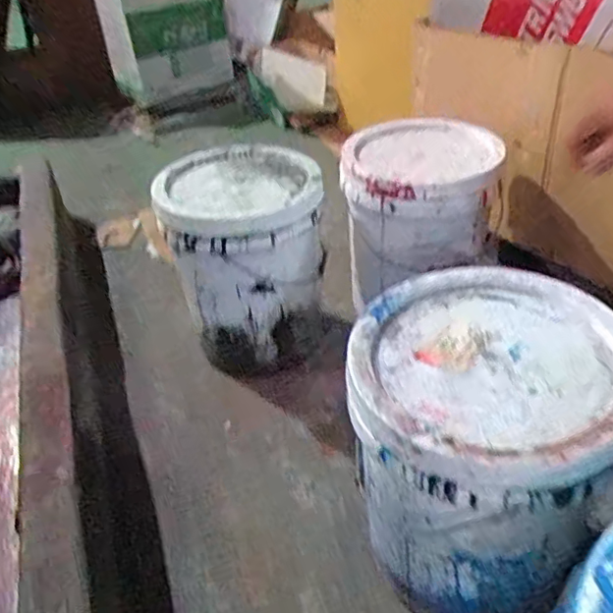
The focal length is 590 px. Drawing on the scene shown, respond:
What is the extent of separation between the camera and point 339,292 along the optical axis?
4.470 ft

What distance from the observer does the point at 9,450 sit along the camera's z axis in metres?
0.99

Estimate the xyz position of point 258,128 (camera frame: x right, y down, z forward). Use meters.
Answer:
(-0.198, -0.740, 2.431)

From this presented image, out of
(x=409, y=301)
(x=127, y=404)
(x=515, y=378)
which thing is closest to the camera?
(x=515, y=378)

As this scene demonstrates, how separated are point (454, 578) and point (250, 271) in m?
0.58

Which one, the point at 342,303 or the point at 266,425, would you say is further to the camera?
the point at 342,303

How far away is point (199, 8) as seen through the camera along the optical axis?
217.0 centimetres

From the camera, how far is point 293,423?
3.555 feet

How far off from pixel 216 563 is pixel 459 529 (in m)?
0.41

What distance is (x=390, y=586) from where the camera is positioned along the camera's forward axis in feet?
2.68

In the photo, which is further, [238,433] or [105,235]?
[105,235]

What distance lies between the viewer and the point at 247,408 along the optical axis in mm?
1115

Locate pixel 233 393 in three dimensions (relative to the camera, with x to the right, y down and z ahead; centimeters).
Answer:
(-14.4, 17.1, 115.0)

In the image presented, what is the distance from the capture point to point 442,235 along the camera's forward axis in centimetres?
109.3

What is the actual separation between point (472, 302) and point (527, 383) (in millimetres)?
147

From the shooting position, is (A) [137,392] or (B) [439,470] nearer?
(B) [439,470]

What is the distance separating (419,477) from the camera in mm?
570

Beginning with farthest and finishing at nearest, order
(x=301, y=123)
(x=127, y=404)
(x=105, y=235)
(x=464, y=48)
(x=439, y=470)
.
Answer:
1. (x=301, y=123)
2. (x=105, y=235)
3. (x=464, y=48)
4. (x=127, y=404)
5. (x=439, y=470)

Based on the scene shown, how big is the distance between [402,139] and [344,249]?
0.26m

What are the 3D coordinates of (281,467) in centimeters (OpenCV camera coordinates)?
(-4.2, 27.2, 99.2)

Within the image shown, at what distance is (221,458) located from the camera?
99.9 centimetres

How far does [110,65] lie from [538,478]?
2.45m

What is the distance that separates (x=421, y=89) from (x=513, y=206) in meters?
0.38
